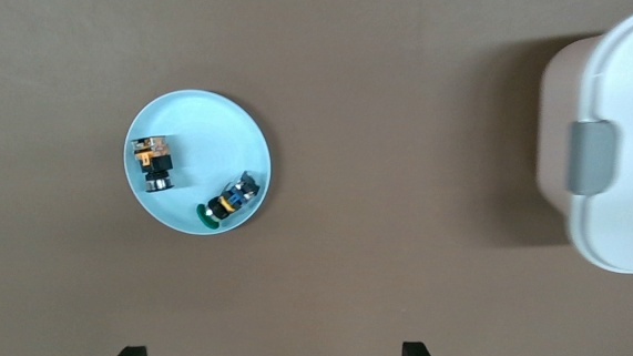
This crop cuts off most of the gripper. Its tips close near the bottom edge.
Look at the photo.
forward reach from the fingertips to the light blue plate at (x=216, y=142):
38.7 centimeters
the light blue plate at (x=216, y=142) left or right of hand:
left
